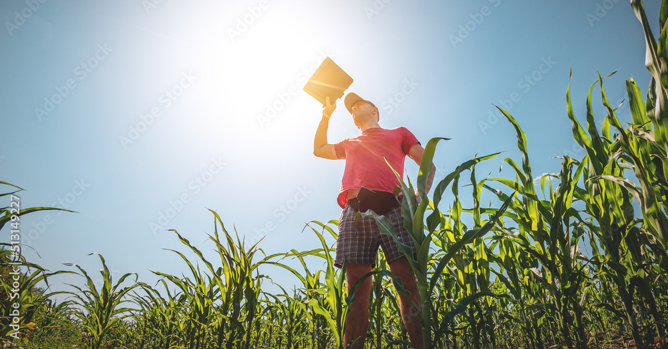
How far away does the black belt bag at pixel (373, 201) sit from the point where this was shot, in m? A rough figure will do.
=> 1.5 m.
For this image, determine the depth of the plaid shorts at pixel (369, 238). [m] A rough figure will do.
=> 1.5 m.
From the camera's point of view, how much farther is the pink t-shirt at pixel (373, 159) than the spot at pixel (603, 190), in m? A rough figure will do.
=> 0.6 m.
Is it more than 0.7 m from the camera to the spot at pixel (237, 265)?
=> Yes.
